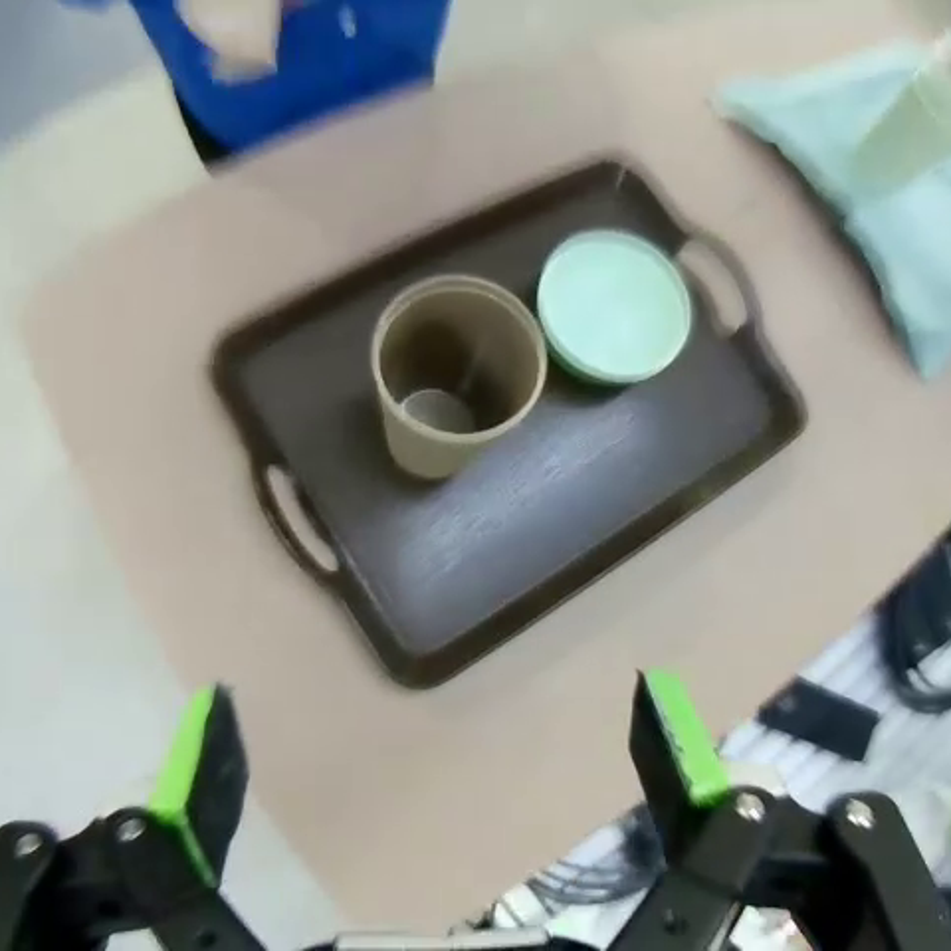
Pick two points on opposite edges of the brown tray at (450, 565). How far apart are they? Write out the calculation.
Actual size ≈ 28.2 cm
Edges: (411, 243), (612, 565)
Size in the image = √((612 − 411)² + (565 − 243)²) = 380 px
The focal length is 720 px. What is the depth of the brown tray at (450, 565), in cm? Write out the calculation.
Distance = focal length × actual size / size in the image = 720 × 28.2 / 380 = 53.4 cm
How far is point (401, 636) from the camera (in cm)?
48.1
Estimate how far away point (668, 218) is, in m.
0.565
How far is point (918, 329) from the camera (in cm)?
59.0
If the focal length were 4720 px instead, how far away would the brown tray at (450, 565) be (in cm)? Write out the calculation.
Distance = focal length × actual size / size in the image = 4720 × 28.2 / 380 = 350.3 cm
